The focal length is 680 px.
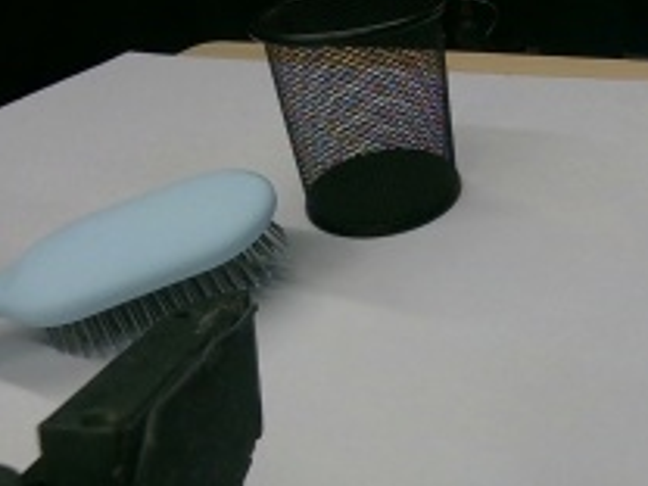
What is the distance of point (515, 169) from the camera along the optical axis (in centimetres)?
35.7

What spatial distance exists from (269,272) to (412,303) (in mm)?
77

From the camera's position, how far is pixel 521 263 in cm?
28.7

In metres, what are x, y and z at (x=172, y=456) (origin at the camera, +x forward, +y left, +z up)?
(0.072, 0.015, -0.022)

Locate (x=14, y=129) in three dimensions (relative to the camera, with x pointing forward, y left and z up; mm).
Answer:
(575, 230, 85)

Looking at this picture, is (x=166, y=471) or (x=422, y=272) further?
(x=422, y=272)

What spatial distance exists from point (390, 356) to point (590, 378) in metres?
0.07

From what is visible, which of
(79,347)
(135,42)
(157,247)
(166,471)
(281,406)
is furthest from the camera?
(135,42)

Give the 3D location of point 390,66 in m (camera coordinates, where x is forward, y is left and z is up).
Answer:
(0.292, -0.029, 0.074)

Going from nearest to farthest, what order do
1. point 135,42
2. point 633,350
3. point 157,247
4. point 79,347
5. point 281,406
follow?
point 633,350 → point 281,406 → point 157,247 → point 79,347 → point 135,42

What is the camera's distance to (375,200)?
32.4 cm

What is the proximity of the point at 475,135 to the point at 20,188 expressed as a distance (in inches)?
11.43

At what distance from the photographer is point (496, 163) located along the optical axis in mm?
368

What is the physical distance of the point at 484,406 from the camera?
22.4 centimetres

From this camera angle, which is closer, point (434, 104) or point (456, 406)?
point (456, 406)

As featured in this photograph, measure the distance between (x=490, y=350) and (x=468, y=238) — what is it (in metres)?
0.08

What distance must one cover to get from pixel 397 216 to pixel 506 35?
75.02 inches

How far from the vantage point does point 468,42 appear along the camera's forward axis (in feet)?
6.61

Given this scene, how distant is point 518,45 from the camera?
6.694ft

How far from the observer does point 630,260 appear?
0.27 m

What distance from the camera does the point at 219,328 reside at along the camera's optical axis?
87 millimetres

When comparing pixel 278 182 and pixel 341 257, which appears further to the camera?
pixel 278 182

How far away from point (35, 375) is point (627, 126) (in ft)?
1.06
